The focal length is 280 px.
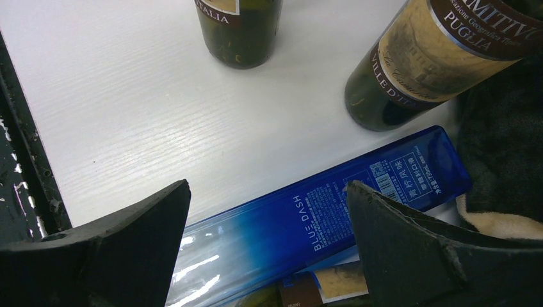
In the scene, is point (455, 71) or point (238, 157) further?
point (238, 157)

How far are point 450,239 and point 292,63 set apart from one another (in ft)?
0.833

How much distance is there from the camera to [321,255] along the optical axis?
0.650 feet

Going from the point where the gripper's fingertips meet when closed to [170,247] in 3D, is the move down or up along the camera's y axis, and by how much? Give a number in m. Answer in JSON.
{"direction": "down", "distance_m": 0.024}

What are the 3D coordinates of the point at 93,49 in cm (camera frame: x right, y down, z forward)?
(-18.0, -10.7, 28.0)

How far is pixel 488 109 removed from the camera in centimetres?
21.9

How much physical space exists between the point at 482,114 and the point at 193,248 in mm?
251

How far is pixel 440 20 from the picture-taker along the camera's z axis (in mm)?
144

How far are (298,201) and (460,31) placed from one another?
14.0 cm

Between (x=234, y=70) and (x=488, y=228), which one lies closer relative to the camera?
(x=488, y=228)

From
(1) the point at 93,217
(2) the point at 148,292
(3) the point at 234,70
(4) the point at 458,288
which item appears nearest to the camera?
(4) the point at 458,288

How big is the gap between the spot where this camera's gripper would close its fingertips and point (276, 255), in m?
0.073

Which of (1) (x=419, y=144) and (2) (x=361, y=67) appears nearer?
(1) (x=419, y=144)

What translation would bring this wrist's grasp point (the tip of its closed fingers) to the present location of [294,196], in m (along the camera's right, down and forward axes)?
(0.019, 0.014, 0.057)

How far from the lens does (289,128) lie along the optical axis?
0.278 meters

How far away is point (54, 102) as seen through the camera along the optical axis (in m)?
0.265

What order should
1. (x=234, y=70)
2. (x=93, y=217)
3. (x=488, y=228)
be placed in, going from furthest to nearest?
(x=234, y=70)
(x=93, y=217)
(x=488, y=228)

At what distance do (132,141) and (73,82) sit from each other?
8.6 centimetres

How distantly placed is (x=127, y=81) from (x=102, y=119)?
4.5cm

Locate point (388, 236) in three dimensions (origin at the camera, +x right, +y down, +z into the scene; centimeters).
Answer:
(4.2, 2.9, 9.7)

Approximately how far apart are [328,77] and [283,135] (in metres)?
0.081

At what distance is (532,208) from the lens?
0.186 m

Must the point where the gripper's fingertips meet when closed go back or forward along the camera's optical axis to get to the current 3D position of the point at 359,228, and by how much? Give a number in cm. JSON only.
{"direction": "back", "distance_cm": 2.1}

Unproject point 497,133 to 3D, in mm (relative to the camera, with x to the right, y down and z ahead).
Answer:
(176, -16, 212)

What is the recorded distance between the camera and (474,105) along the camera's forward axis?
231mm

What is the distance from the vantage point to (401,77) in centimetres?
19.0

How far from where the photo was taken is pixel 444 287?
0.067m
